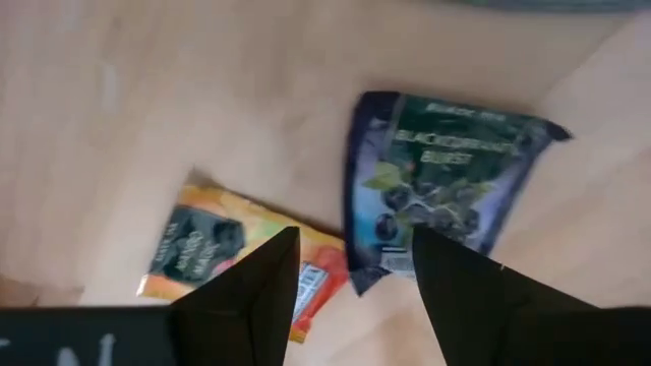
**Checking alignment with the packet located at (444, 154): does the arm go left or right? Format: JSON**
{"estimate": "right"}

